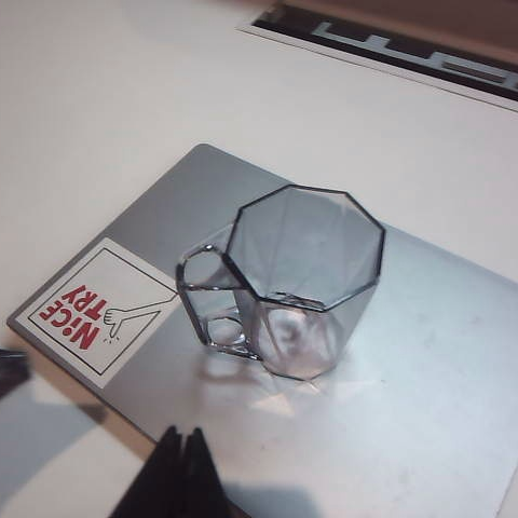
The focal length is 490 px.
Any idea how wide the white sticker is?
[A] 4.2 cm
[B] 9.1 cm
[C] 2.0 cm
Answer:
B
distance camera the cup
[A] 66.0 cm
[B] 34.9 cm
[C] 236.1 cm
[D] 124.9 cm
Answer:
B
